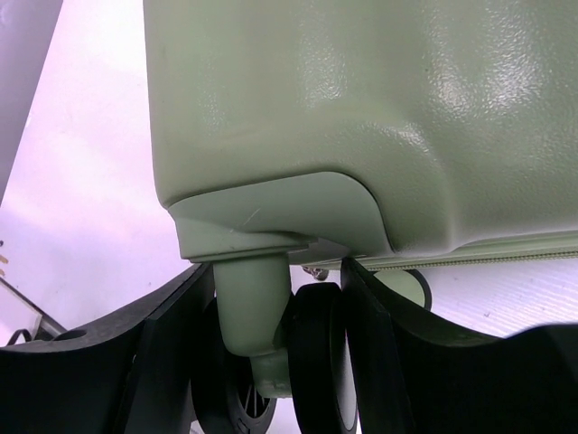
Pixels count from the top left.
Which of these two is further from the camera: pixel (68,48), the corner wheel at (316,362)? Reply in plain English. Answer: Pixel (68,48) is farther.
Length of the straight line joining the corner wheel at (316,362) and pixel (336,235)? Reply in plain English. Answer: Best guess: 3.6 cm.
I want the one farther from the camera, pixel (522,64) or pixel (23,273). Reply in plain English. Answer: pixel (23,273)
